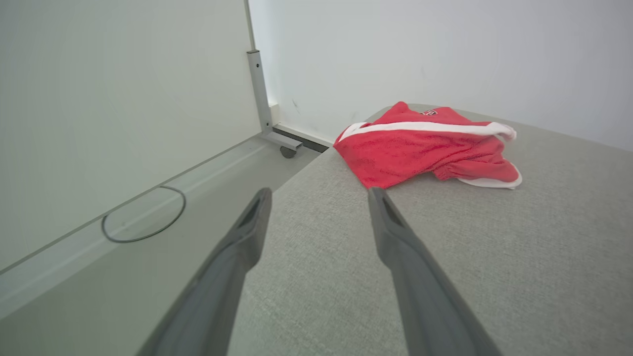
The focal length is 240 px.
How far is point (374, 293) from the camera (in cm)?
19.1
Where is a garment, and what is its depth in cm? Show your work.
Location: (425, 146)
Edge pixels: (334, 145), (504, 145)
Span in pixels = 504 - 334 = 170 px
Physical span: about 18.9 cm
Distance from the camera = focal length * physical span / span in pixels = 240 * 18.9 / 170 = 26.7 cm
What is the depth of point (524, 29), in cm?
45.4
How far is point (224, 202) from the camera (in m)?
0.807
